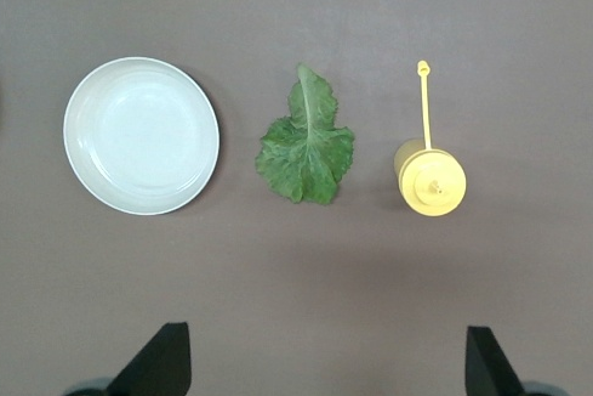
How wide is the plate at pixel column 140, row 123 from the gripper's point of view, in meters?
Approx. 0.195 meters.
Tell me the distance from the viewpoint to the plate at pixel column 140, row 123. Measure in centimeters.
Approx. 60.2 centimeters.
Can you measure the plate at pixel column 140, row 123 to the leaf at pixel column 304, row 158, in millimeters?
Approx. 218 millimeters.
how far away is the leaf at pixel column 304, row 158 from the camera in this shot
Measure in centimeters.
Approx. 59.9 centimeters.
